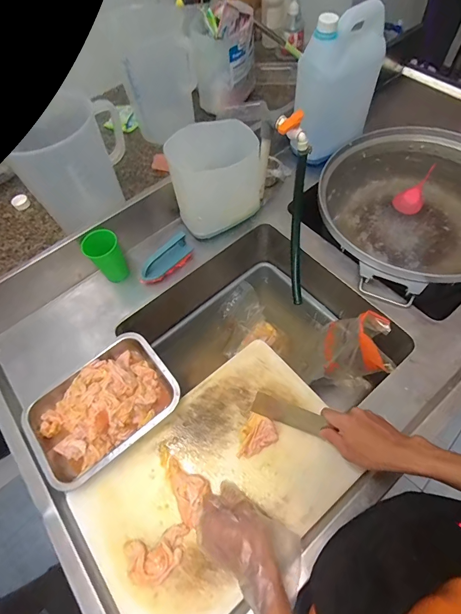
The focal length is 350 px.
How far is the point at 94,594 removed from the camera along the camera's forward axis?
1.728ft

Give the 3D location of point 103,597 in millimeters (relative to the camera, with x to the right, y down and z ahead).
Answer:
(-191, 436, 527)

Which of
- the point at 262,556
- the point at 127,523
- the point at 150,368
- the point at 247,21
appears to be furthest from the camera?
the point at 247,21

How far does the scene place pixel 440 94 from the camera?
3.454ft

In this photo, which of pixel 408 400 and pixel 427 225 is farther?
pixel 427 225

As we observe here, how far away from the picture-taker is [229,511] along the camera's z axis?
49.3 cm

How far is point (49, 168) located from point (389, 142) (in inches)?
32.73

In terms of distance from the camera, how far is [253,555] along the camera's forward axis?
17.45 inches

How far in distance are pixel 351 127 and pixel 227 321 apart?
0.604m

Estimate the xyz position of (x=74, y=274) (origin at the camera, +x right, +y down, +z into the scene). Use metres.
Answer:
(-0.358, -0.074, 0.806)

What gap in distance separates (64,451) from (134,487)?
141mm

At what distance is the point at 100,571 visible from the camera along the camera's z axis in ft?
1.790

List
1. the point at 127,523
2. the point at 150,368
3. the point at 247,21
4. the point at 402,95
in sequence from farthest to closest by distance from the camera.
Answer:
the point at 402,95 > the point at 247,21 > the point at 150,368 > the point at 127,523

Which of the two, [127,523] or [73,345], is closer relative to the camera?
[127,523]

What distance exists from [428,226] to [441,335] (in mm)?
340

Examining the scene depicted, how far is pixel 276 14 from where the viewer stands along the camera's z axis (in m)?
1.054

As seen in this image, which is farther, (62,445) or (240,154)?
(240,154)

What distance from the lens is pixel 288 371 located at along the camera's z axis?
2.196 feet

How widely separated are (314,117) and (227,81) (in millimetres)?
258

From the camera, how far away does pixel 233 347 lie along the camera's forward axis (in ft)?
3.009

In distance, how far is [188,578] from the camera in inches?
20.86

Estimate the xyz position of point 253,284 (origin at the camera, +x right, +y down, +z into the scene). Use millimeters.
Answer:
(64, -61, 974)

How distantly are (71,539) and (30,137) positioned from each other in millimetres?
781
